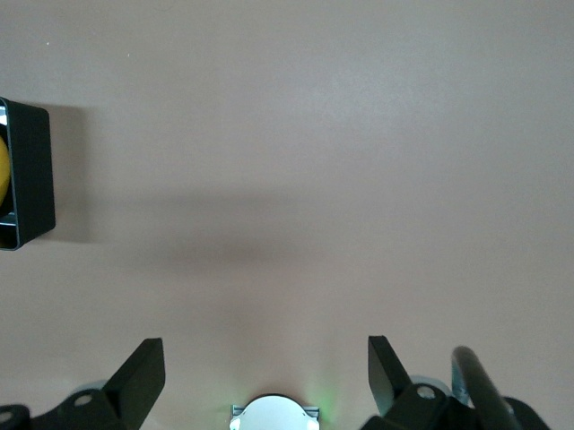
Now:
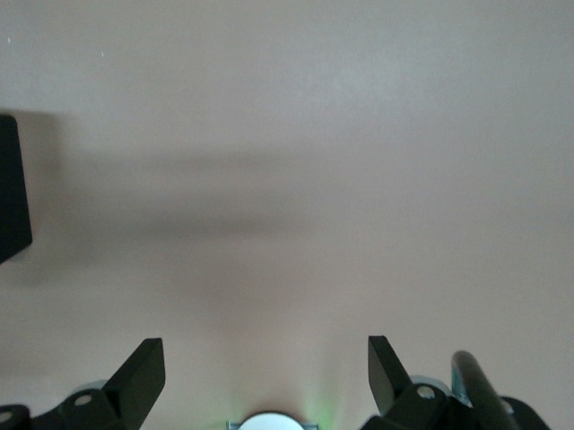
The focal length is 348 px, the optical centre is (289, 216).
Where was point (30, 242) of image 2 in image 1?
[54, 225]
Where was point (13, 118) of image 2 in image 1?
[46, 112]
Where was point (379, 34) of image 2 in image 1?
[373, 38]
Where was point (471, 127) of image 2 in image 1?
[457, 121]
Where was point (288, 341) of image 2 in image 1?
[291, 324]
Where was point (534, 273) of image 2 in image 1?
[521, 258]
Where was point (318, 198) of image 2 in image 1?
[320, 185]
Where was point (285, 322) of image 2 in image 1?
[288, 306]
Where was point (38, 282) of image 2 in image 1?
[57, 265]
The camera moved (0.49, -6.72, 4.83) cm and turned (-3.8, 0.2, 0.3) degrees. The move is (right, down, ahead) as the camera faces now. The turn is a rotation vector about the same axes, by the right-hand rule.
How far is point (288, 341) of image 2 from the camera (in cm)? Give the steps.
Match in image 1: (291, 324)
Lens distortion: small
Without the rotation = (291, 324) rotated by (3.8, -0.2, -0.3) degrees = (290, 299)
Shift in y = 299 − 341 = -42 px
Pixels from centre = 299 − 216 = 83 px
Depth = (focal length × move down − pixels from centre × move ahead) / shift = (348 × (-6.72) − 83 × 4.83) / (-42) = (-2338.56 − 400.89) / (-42) = -2739.45 / (-42) = 65.2 cm
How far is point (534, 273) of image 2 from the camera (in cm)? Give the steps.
Match in image 1: (521, 258)
Lens distortion: small
Without the rotation = (521, 258) rotated by (3.8, -0.2, -0.3) degrees = (518, 233)
Shift in y = 233 − 273 = -40 px
Pixels from centre = 233 − 216 = 17 px
Depth = (focal length × move down − pixels from centre × move ahead) / shift = (348 × (-6.72) − 17 × 4.83) / (-40) = (-2338.56 − 82.11) / (-40) = -2420.67 / (-40) = 60.5 cm
